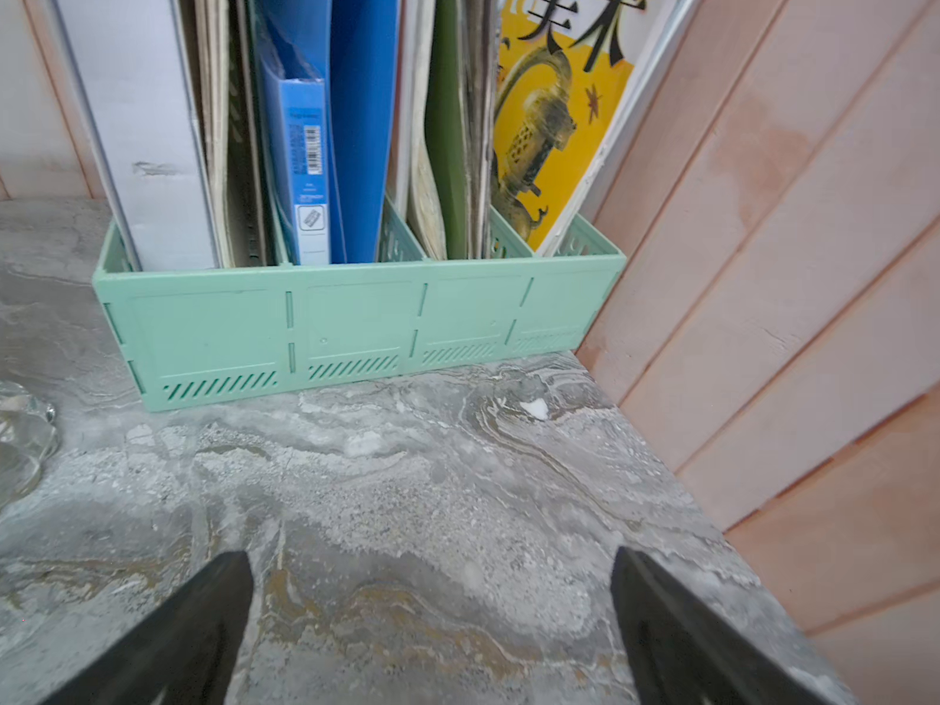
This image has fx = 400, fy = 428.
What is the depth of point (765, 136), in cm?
24.9
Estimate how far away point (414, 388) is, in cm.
29.9
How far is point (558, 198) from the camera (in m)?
0.30
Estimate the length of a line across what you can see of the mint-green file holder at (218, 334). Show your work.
True span ~ 31.7 cm
Opposite edges: (108, 319), (612, 285)
Apparent span = sqrt((612 - 108)**2 + (319 - 285)**2) = 505 px
